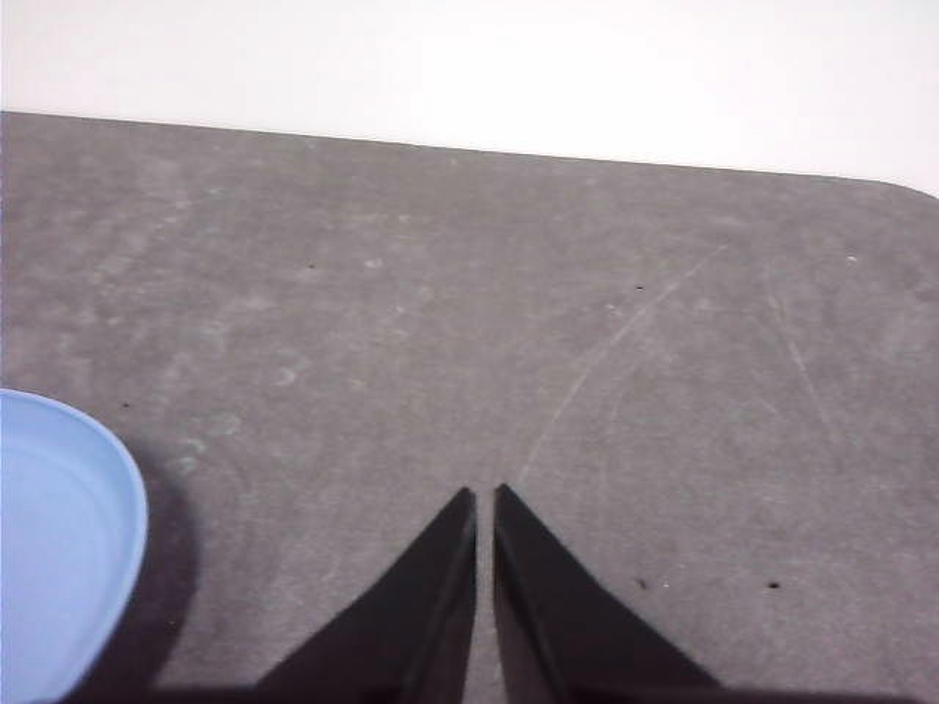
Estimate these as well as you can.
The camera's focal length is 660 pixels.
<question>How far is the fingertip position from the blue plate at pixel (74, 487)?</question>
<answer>Approx. 8.3 in</answer>
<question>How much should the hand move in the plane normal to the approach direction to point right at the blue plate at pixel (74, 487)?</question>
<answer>6.3 in to the left, then 2.8 in down</answer>
